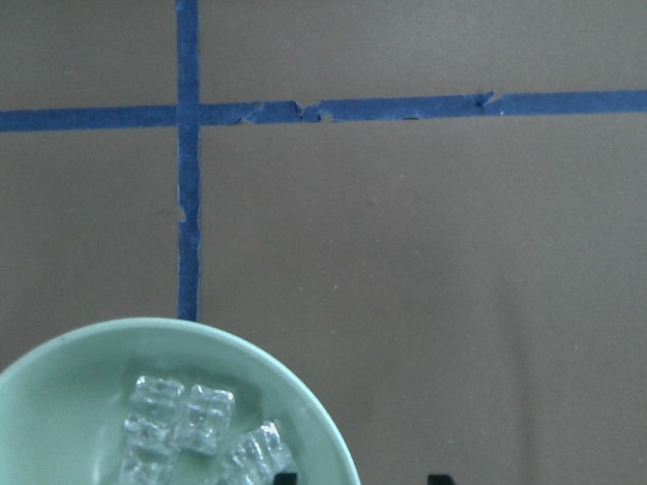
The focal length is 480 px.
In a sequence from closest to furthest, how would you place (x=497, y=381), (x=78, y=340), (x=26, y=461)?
(x=78, y=340), (x=26, y=461), (x=497, y=381)

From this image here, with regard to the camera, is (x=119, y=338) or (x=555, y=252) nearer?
(x=119, y=338)

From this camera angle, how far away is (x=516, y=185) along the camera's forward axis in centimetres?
20.7

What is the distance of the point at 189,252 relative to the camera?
0.208 meters

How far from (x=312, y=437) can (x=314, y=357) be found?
0.109 feet

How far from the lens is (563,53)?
0.211 m

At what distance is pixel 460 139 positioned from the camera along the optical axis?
209 mm

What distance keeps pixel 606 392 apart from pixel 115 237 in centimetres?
21.9

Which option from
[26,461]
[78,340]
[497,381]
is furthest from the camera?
[497,381]

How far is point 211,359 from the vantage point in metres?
0.183

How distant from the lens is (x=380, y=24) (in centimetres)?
21.4

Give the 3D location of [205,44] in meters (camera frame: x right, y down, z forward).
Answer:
(-0.053, -0.089, 0.215)

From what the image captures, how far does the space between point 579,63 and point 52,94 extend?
23.5cm

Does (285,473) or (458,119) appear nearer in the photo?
(285,473)

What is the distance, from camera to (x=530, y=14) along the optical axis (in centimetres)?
21.3

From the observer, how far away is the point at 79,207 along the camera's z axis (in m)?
0.211

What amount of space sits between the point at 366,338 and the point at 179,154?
115mm

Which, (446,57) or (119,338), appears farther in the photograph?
(446,57)

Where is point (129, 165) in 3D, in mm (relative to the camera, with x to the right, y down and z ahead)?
(-86, -34, 212)

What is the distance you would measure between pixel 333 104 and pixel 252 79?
0.126 ft

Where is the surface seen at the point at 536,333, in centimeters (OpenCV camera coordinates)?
(9.0, 3.9, 20.3)

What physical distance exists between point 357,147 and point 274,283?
70mm

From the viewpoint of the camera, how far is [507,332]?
203mm
